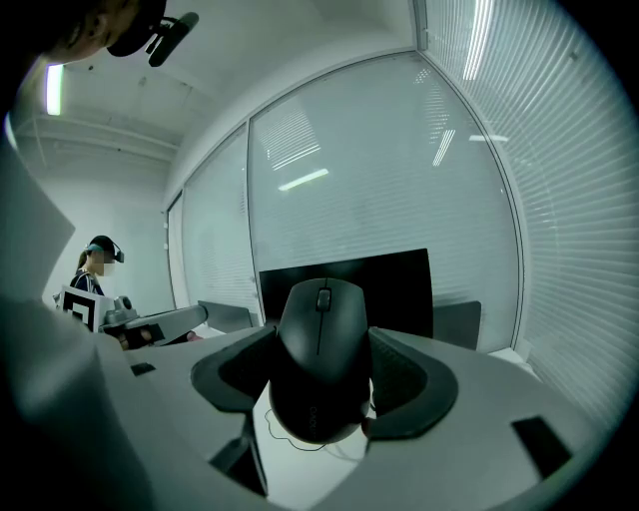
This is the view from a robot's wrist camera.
depth of the black computer mouse located at (319, 360)
(in m) Tell me briefly.
Roughly 0.085 meters from the viewpoint.
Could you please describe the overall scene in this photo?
This is a wide, fisheye view of a bright white room with large glass panels and blinds along the right side. A gripper in the foreground has a dark computer mouse between its jaws, with a black monitor behind it. On the left, a person wearing headgear is beside some white and grey equipment, and part of another person's head shows at the top left.
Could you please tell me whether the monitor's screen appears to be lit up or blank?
The screen appears blank and dark.
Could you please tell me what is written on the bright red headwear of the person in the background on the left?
The headwear of that person is dark rather than bright red, and no writing can be made out on it.
Find the distance between the point at (308, 118) and the camera. (in m) Tell me briefly.
Close to 0.690 meters.
